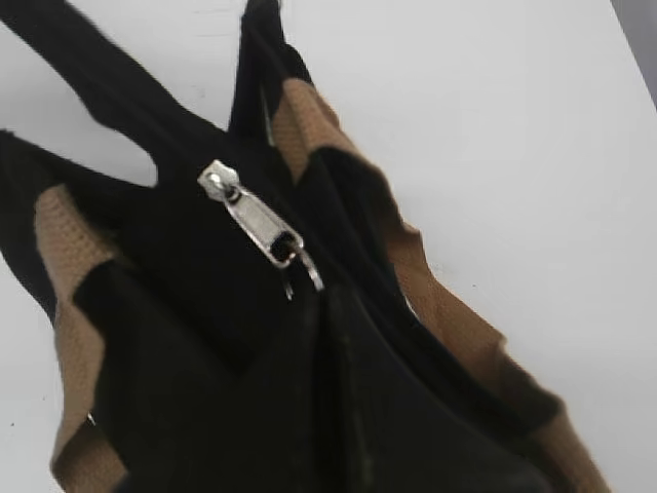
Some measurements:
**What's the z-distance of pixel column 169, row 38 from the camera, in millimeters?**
Somewhere near 389 mm.

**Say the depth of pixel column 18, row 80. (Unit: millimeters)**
It's about 358 mm away.

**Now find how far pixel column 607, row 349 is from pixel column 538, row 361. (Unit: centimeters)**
Around 4.6 cm, point to point.

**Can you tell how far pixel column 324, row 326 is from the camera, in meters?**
That's 0.107 m.

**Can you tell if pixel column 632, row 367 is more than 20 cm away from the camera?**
yes

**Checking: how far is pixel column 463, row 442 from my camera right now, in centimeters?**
The camera is 6.4 cm from pixel column 463, row 442.

